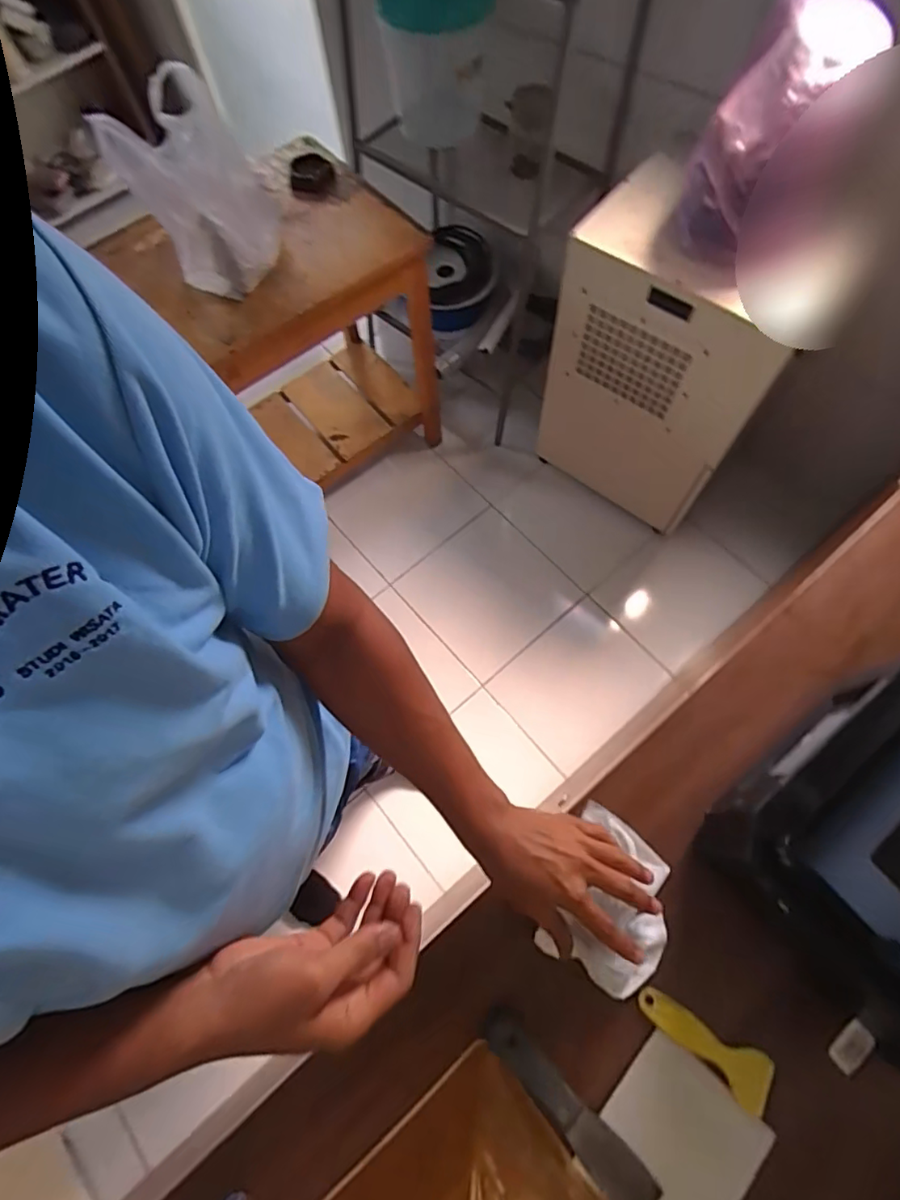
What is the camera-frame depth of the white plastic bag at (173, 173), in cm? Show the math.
Edge pixels: (149, 79), (275, 266)
Real size across the view: about 38.0 cm
Size in pixels = sqrt((275 - 149)^2 + (266 - 79)^2) = 225 px
Focal length: about 560 px
Depth = focal length * real size / size in pixels = 560 * 38.0 / 225 = 94.6 cm
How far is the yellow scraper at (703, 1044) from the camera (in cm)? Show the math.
Edge pixels: (644, 988), (767, 1103)
Real size across the view: about 15.8 cm
Size in pixels = sqrt((767 - 644)^2 + (1103 - 988)^2) = 168 px
Depth = focal length * real size / size in pixels = 560 * 15.8 / 168 = 52.7 cm
